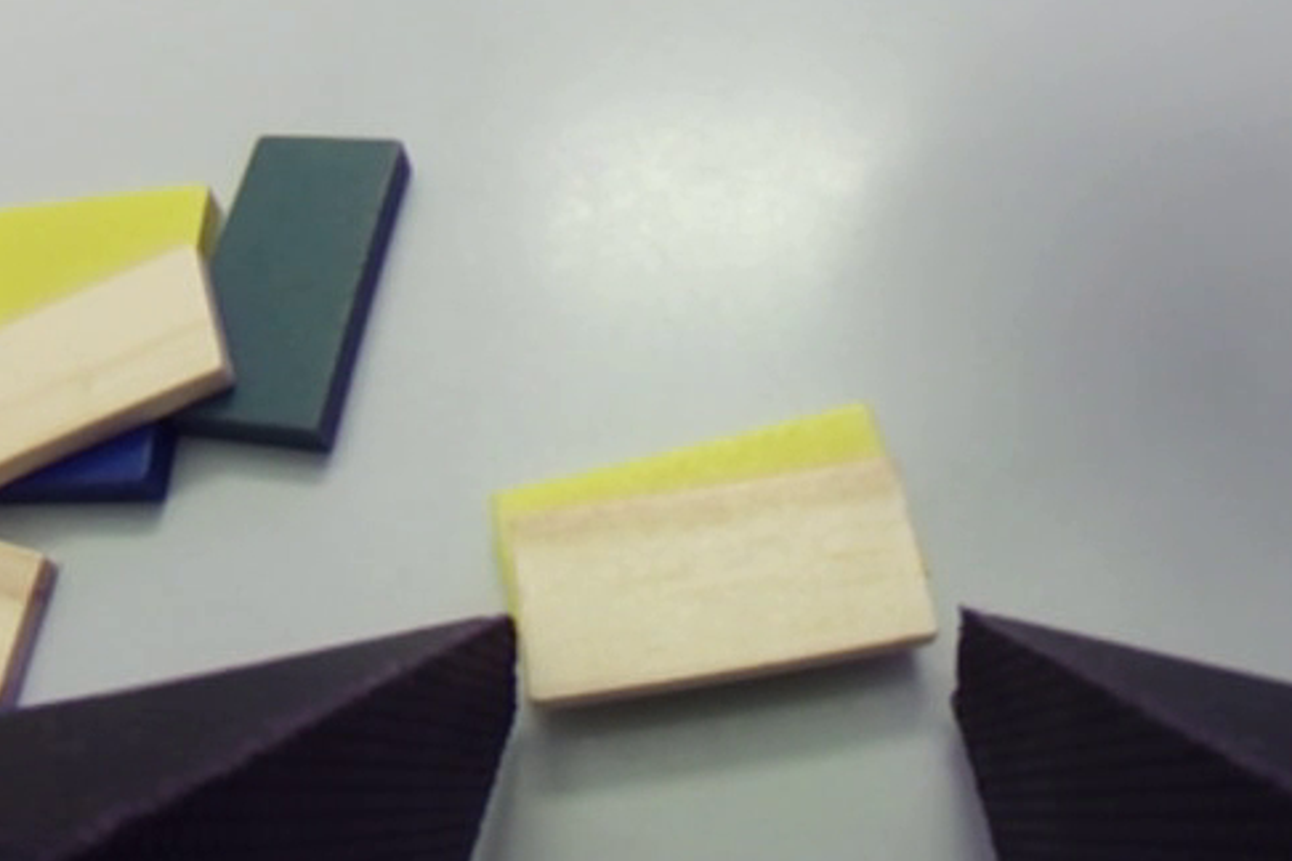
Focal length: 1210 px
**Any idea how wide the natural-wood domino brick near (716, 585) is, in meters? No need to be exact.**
approximately 0.02 meters

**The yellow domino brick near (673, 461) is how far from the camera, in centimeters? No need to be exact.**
approximately 12 centimeters

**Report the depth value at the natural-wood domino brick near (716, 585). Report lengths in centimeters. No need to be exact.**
approximately 12 centimeters

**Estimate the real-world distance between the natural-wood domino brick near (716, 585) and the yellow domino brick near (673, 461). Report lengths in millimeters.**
approximately 14 millimeters

